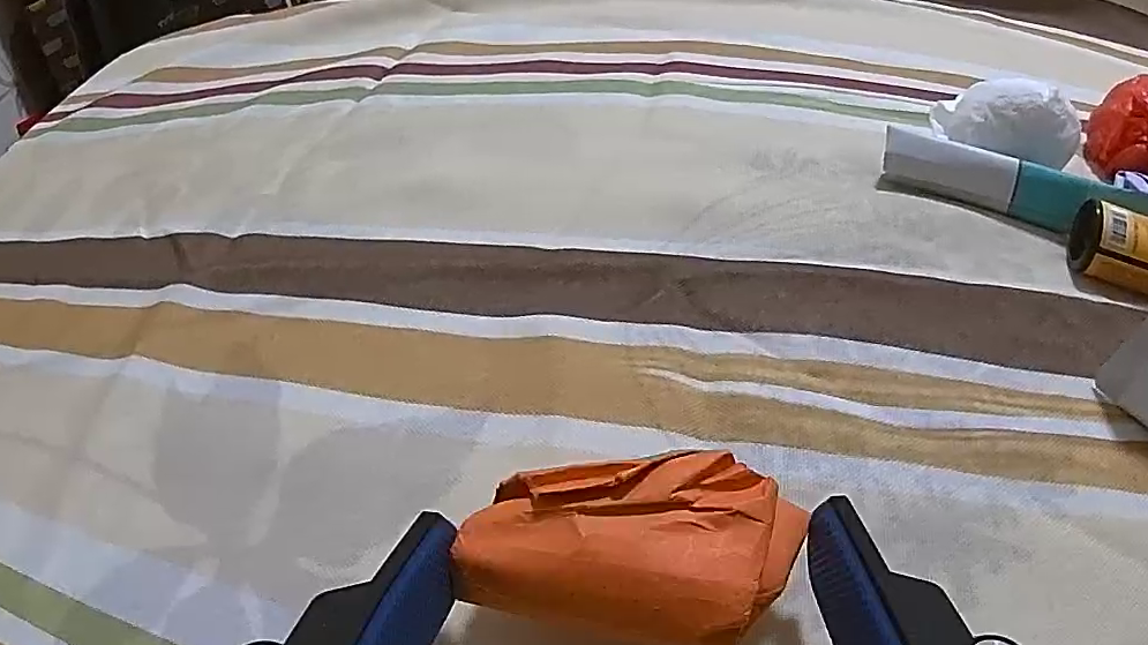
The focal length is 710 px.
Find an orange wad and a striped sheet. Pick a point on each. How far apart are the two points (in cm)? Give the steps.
Orange wad: pixel (632, 563), depth: about 10.5 cm
Striped sheet: pixel (392, 215), depth: about 22.1 cm
Gap in the image plane: about 10.8 cm
Depth gap = 22.1 - 10.5 = 11.6 cm
Straight-line distance = sqrt(gap in the image plane^2 + depth gap^2) = sqrt(10.8^2 + 11.6^2) = 15.8 cm
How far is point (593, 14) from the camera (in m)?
0.326
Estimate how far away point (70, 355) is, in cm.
18.5
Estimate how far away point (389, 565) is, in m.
0.096
